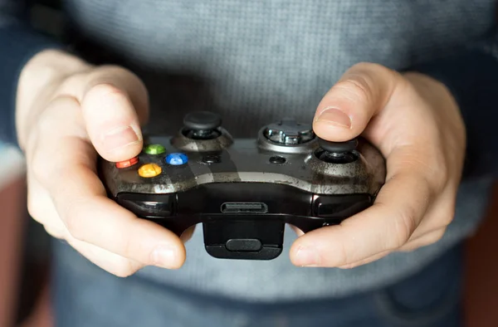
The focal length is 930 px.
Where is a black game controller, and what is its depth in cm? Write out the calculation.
Position in the image: (246, 183)
Edges: (104, 183), (383, 181)
Span in the image = √((383 - 104)² + (183 - 181)²) = 279 px
Actual span ≈ 14.9 cm
Depth = focal length · actual span / span in the image = 930 · 14.9 / 279 = 49.7 cm
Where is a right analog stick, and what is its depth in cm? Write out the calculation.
Position in the image: (337, 151)
Edges: (316, 151), (355, 151)
Span in the image = 355 - 316 = 39 px
Actual span ≈ 2.1 cm
Depth = focal length · actual span / span in the image = 930 · 2.1 / 39 = 50.1 cm
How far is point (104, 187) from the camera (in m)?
0.49
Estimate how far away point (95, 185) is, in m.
0.48
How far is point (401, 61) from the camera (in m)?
0.63
